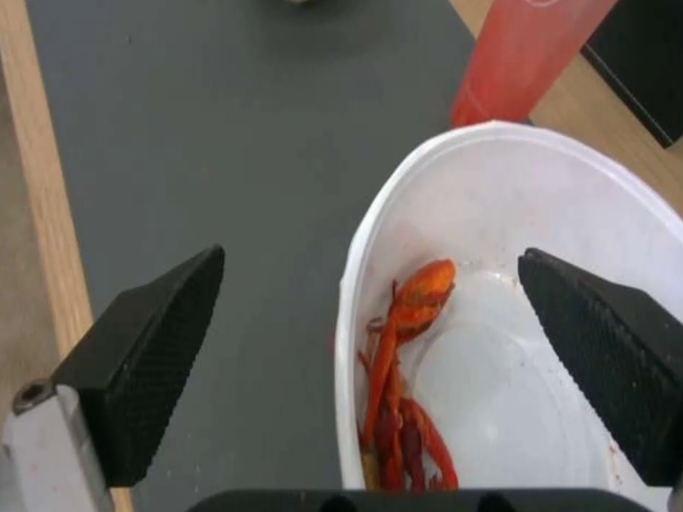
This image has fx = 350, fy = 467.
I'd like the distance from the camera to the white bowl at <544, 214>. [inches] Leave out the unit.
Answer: 9.0
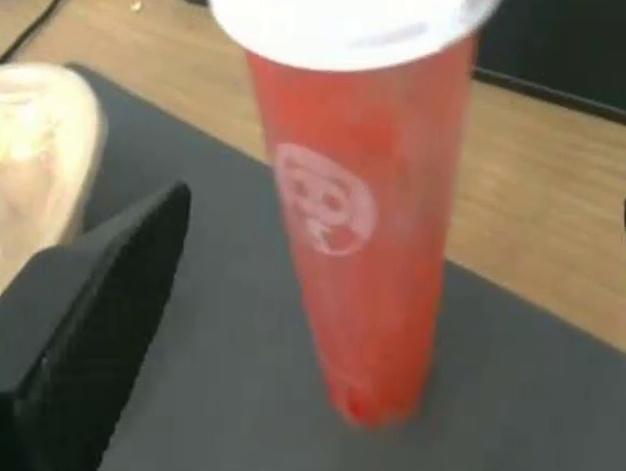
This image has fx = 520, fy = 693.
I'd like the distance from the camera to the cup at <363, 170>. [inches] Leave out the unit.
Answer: 6.2
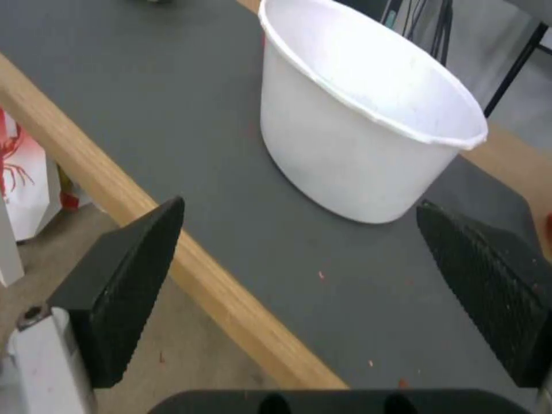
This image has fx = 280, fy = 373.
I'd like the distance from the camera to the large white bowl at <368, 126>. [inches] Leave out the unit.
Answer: 7.8
